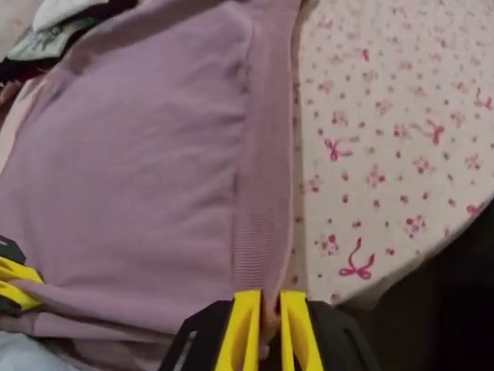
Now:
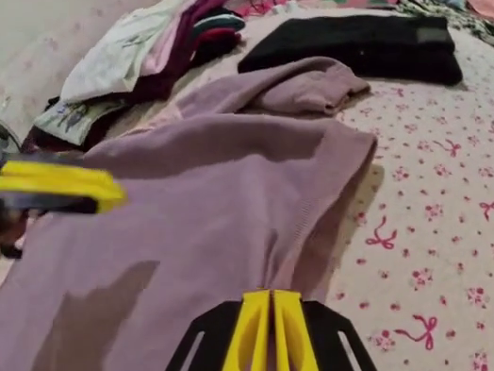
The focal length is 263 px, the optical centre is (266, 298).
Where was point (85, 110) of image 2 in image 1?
[59, 30]
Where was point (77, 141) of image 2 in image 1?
[56, 53]
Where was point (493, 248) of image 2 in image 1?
[400, 25]
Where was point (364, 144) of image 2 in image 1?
out of view
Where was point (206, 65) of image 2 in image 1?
out of view
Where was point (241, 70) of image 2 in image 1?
out of view
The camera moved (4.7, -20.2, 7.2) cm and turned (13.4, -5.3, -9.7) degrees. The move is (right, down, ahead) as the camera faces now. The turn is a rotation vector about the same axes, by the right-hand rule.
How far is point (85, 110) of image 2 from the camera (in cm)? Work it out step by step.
Same point in image 1: (59, 30)
Lens distortion: too large to triangulate
Estimated depth ≈ 40.5 cm
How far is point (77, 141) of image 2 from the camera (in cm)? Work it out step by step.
Same point in image 1: (56, 53)
Lens distortion: too large to triangulate
Estimated depth ≈ 40.9 cm
